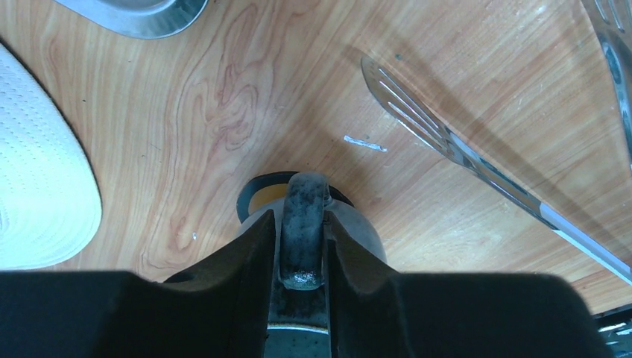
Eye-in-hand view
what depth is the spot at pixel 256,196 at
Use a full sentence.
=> Measured from the camera, the spot at pixel 256,196 is 0.206 meters away.
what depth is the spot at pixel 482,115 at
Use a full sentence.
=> Measured from the camera, the spot at pixel 482,115 is 0.162 meters away.
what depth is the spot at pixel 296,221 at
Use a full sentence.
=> Measured from the camera, the spot at pixel 296,221 is 0.127 meters away.
